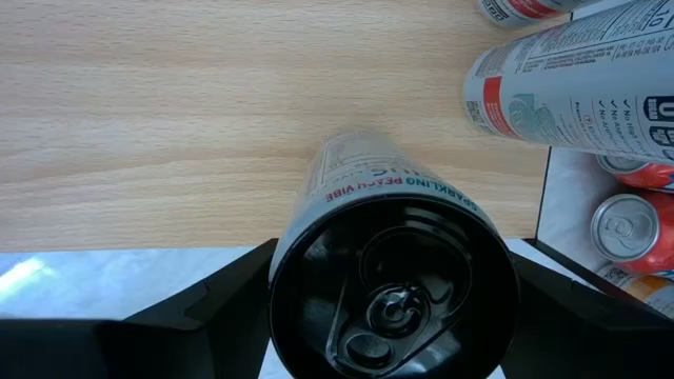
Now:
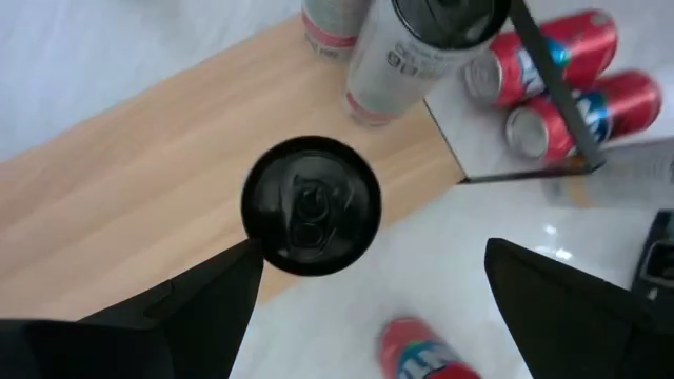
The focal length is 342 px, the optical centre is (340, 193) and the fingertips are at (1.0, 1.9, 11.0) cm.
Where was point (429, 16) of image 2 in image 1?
out of view
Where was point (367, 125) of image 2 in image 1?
[479, 124]
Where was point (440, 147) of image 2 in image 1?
[534, 193]
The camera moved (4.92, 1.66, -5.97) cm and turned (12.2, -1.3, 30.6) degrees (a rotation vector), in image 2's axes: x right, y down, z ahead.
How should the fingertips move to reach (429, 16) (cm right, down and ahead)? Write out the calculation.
In image 1: out of view, so can't triangulate
Estimated depth: about 14.0 cm
Right of the camera = (x - centre x) * depth / focal length = (429 - 340) * 14.0 / 342 = 3.6 cm
Down from the camera = (y - centre y) * depth / focal length = (16 - 193) * 14.0 / 342 = -7.2 cm
Offset = (right, down, depth) - fingertips = (3.6, -7.2, 14.0) - (1.0, 1.9, 11.0) = (2.6, -9.1, 3.0) cm
If I closed now, would that point be between the fingertips? no
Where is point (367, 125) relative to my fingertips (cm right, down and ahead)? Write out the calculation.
In image 1: (479, 124)
Lens distortion: small
Without the rotation = (479, 124) rotated by (-12.2, 1.3, -30.6) degrees = (448, 133)
Parallax in x = 448 - 367 = 81 px
Pixels from centre = 448 - 340 = 108 px
Depth = (focal length * move right - pixels from centre * move ahead) / parallax = (342 * 4.92 - 108 * (-5.97)) / 81 = (1682.64 - (-644.76)) / 81 = 2327.4 / 81 = 28.7 cm
Right of the camera = (x - centre x) * depth / focal length = (367 - 340) * 28.7 / 342 = 2.3 cm
Down from the camera = (y - centre y) * depth / focal length = (125 - 193) * 28.7 / 342 = -5.7 cm
Offset = (right, down, depth) - fingertips = (2.3, -5.7, 28.7) - (1.0, 1.9, 11.0) = (1.3, -7.6, 17.7) cm
If I closed now, would that point be between the fingertips? no
